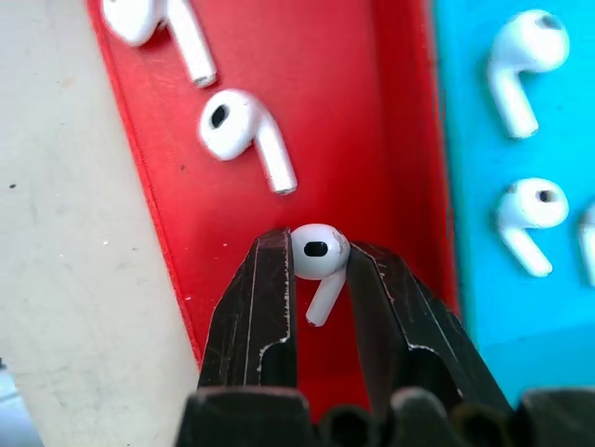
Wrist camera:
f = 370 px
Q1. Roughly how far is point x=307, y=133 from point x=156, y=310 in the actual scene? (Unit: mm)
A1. Around 75 mm.

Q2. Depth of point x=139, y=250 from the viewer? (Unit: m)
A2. Around 0.115 m.

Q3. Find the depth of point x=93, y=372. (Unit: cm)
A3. Around 12.3 cm.

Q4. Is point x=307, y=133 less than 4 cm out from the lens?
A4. No.

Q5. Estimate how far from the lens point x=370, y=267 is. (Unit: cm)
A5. Around 8.0 cm.

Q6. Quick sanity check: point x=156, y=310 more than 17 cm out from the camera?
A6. No.

